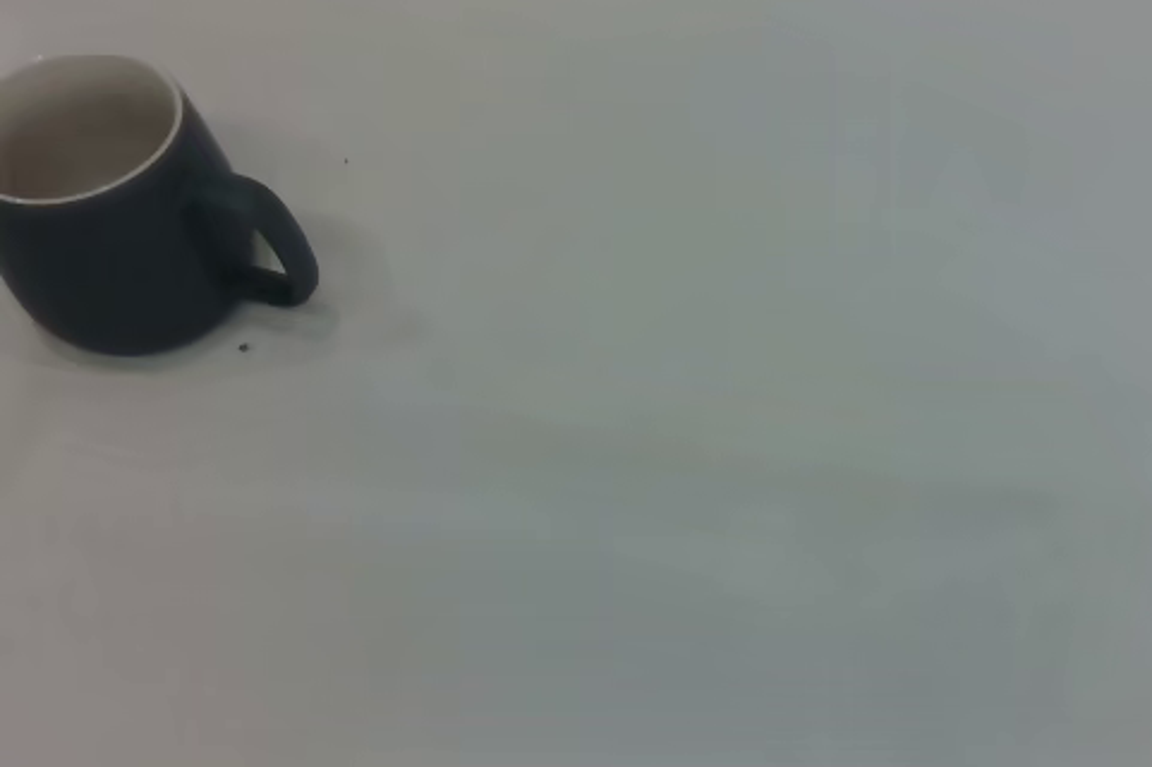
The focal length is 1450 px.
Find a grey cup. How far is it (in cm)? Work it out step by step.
Position in the image: (108, 202)
Edges: (159, 73), (159, 351)
Span in the image = 351 - 73 = 278 px
True span ~ 10.2 cm
Depth = focal length * true span / span in the image = 1450 * 10.2 / 278 = 53.2 cm
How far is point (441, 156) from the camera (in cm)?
61.0
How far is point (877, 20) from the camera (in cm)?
65.3
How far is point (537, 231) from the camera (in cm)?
59.0
